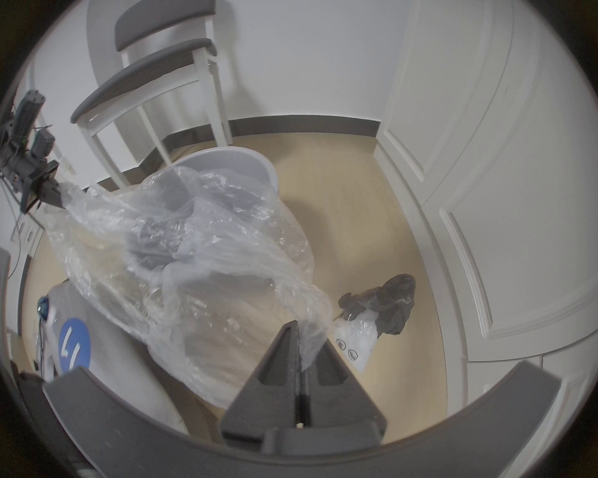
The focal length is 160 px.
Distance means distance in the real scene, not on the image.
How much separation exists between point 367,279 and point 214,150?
41.8 cm

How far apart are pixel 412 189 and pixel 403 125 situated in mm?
218

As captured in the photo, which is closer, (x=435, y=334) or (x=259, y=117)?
(x=435, y=334)

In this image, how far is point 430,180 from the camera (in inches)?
12.84

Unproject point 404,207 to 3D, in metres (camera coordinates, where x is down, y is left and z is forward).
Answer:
(-0.110, -0.350, 0.471)

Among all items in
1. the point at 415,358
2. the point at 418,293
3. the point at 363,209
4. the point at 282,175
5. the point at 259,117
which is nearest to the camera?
the point at 415,358

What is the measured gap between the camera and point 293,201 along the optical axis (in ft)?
1.612

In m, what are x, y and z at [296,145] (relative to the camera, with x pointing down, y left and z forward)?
(-0.429, 0.013, 0.669)

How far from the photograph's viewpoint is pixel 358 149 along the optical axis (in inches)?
26.50

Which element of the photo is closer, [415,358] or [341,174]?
[415,358]

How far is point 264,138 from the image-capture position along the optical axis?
710mm

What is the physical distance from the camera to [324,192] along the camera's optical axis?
1.681 feet

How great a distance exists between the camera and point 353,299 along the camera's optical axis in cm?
27.4

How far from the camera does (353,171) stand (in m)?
0.577

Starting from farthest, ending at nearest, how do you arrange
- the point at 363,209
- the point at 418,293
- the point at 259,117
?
the point at 259,117, the point at 363,209, the point at 418,293

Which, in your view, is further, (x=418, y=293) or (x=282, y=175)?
(x=282, y=175)

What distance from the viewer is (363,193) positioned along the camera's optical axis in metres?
0.519

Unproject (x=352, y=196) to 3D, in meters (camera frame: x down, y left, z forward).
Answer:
(-0.146, -0.178, 0.509)

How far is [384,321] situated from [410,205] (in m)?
0.397

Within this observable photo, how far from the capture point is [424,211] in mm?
361

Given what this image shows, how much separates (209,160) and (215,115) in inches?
6.90

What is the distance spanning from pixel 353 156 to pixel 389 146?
17.7 cm

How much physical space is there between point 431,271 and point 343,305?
11.05 inches
